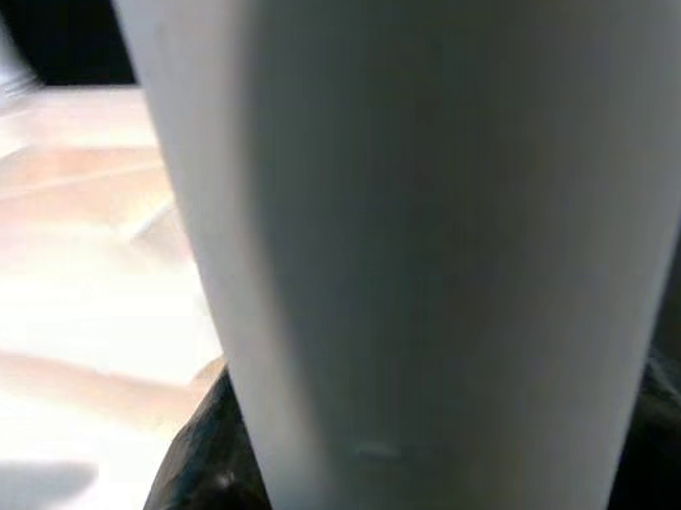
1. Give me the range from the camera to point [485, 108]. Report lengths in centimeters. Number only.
4.5
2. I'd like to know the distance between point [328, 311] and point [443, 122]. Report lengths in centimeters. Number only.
2.1
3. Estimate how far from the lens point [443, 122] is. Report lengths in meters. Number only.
0.045
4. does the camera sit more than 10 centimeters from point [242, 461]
Nope
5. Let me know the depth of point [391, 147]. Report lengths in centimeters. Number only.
4.6
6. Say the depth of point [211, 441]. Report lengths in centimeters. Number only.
6.3
